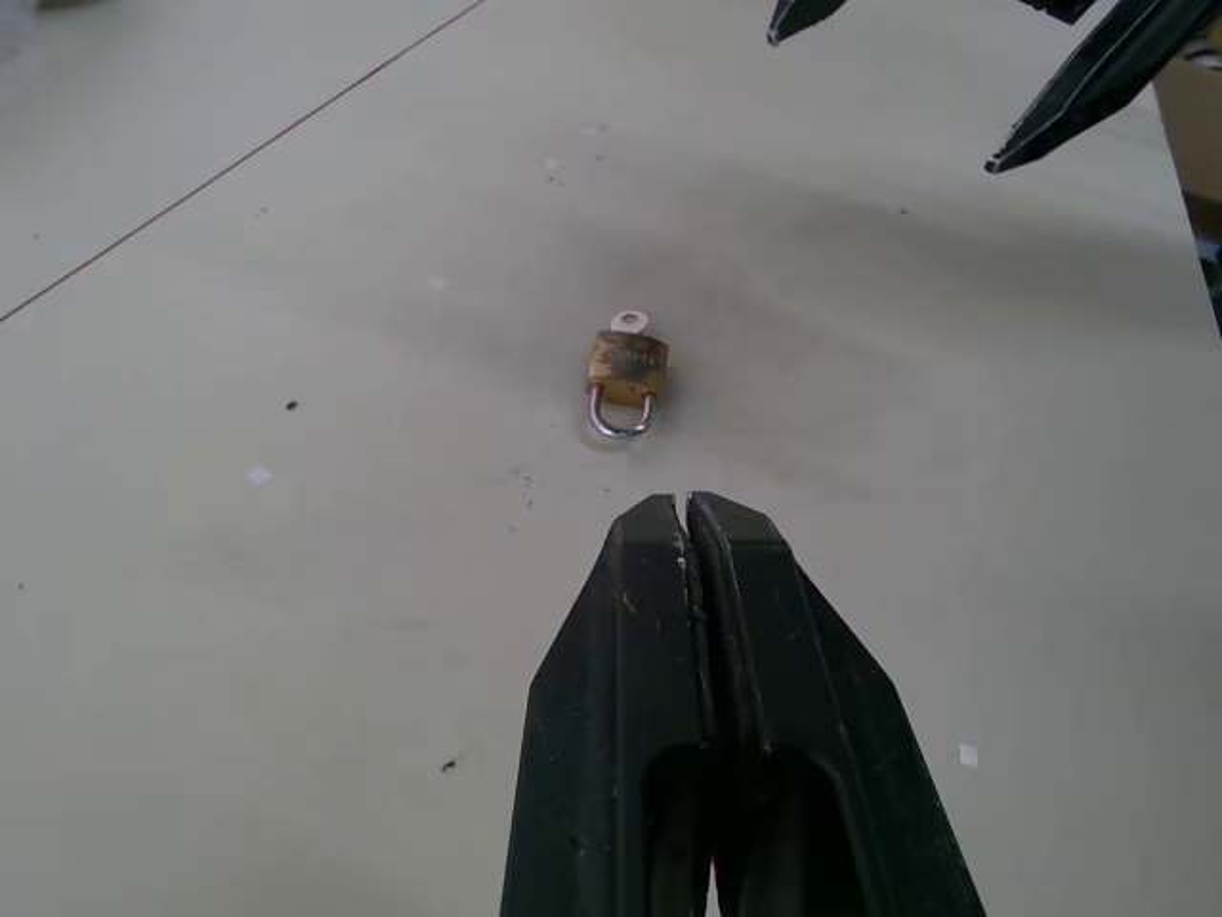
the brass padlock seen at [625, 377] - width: 2 centimeters
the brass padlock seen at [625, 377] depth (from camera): 23 centimeters
